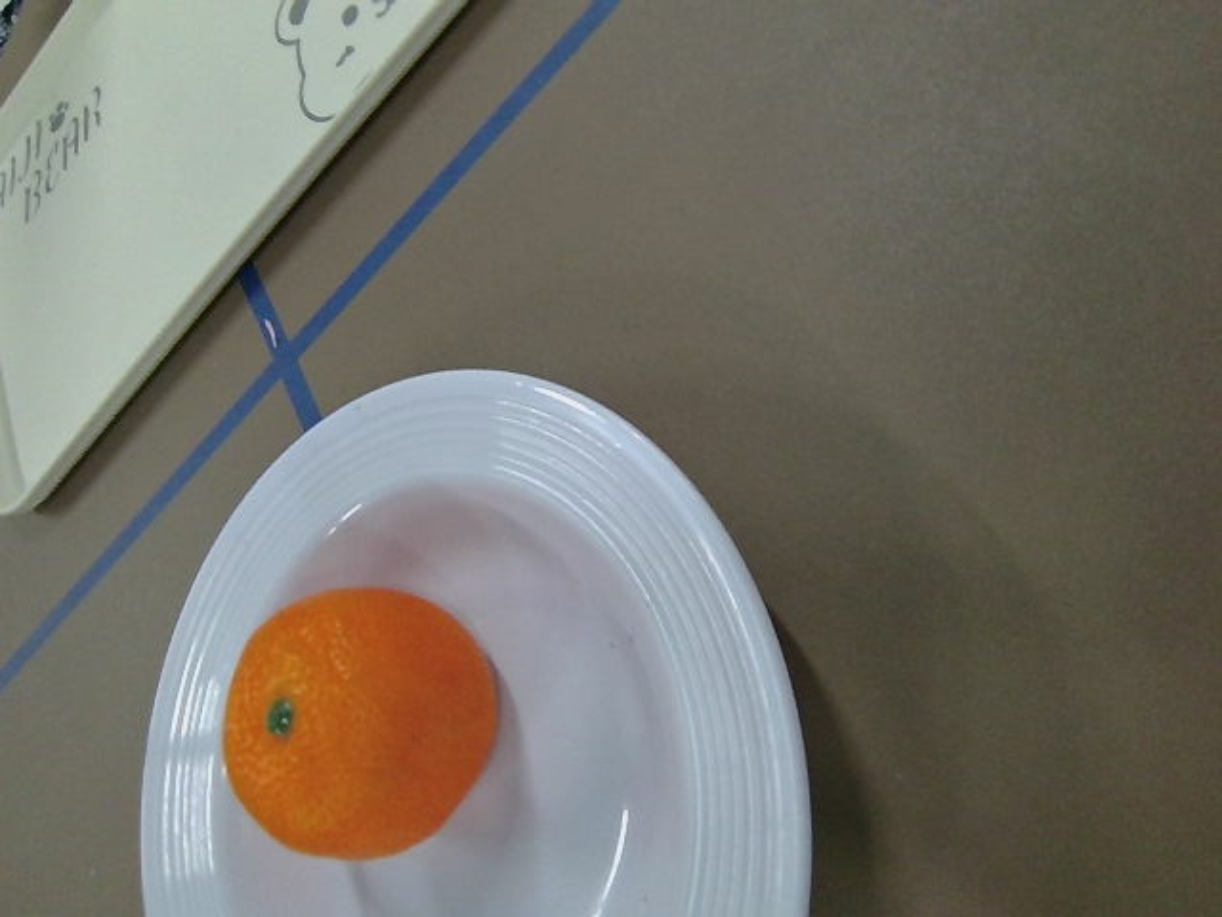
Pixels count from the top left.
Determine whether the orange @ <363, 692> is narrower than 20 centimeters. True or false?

True.

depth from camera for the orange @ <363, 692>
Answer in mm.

219

